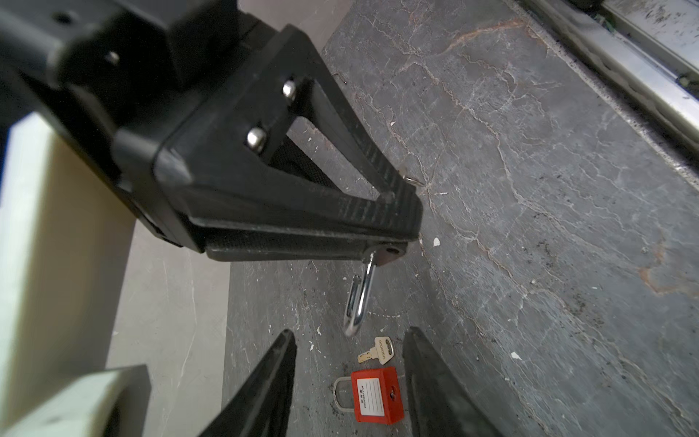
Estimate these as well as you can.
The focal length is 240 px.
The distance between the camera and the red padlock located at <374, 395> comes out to 9.0 inches.
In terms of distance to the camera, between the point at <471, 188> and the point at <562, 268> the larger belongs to the point at <471, 188>.
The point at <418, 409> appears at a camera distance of 2.8 inches.
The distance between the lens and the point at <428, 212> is 9.9 inches.
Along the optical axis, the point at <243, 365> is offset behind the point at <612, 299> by 12.7 inches.
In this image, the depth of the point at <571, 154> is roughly 6.9 inches.
